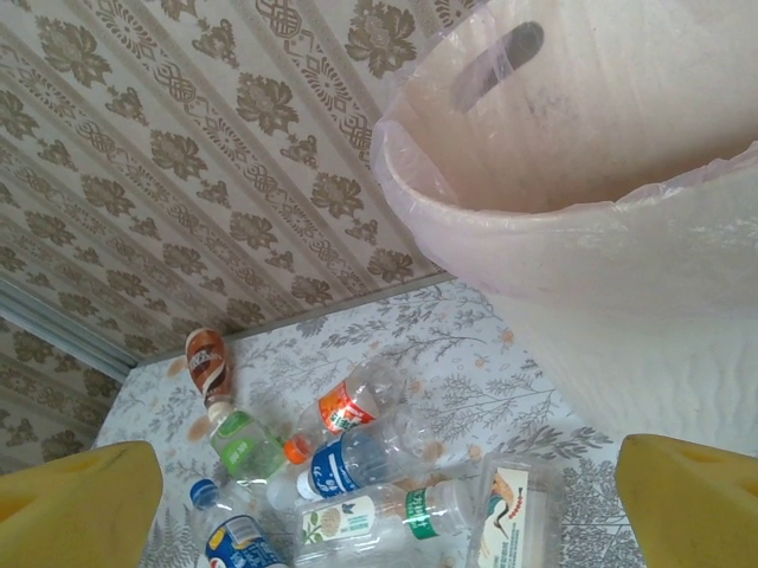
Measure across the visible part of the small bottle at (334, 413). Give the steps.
Real size ≈ 15.4 cm
Edge pixels: (285, 447), (396, 372)
Size in pixels = √((396 − 285)² + (447 − 372)²) = 134 px
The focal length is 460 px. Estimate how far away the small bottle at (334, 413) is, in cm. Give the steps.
Distance = focal length × real size / size in pixels = 460 × 15.4 / 134 = 52.9 cm
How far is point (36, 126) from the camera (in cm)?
53.5
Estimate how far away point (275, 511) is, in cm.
52.2
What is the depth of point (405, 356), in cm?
56.5
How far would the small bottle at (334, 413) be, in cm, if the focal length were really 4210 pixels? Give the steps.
Distance = focal length × real size / size in pixels = 4210 × 15.4 / 134 = 483.8 cm
